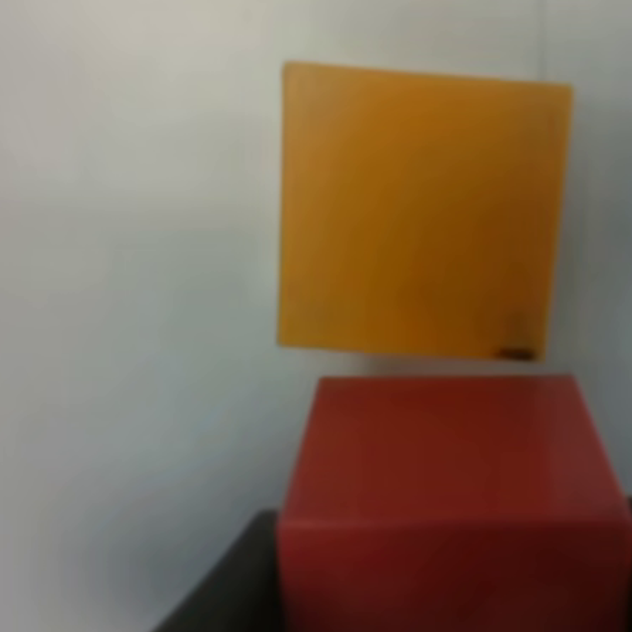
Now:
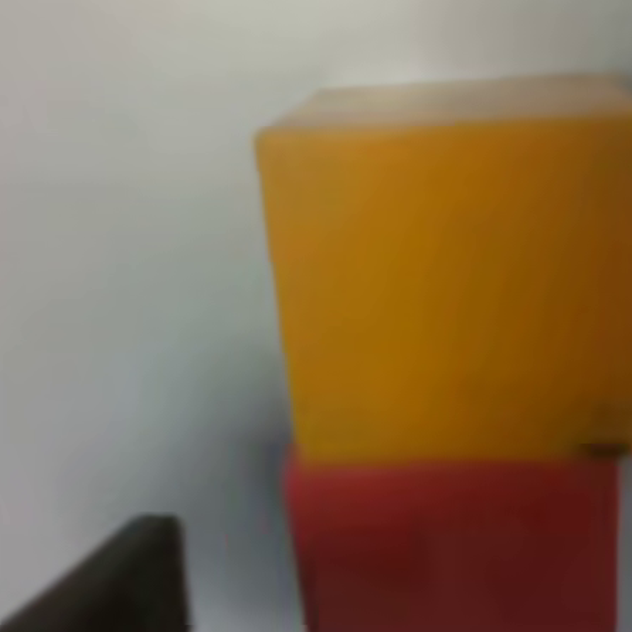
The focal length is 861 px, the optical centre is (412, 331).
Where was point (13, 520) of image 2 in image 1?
out of view
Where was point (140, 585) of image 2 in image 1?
on the gripper
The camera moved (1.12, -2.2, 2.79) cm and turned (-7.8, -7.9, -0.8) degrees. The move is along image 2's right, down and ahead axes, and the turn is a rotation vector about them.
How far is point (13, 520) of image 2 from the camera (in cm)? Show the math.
In image 1: out of view, so can't triangulate
Estimated depth ≈ 16.7 cm
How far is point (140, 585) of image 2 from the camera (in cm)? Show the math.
In image 1: it moves with the camera, so can't triangulate
Estimated depth ≈ 10.3 cm
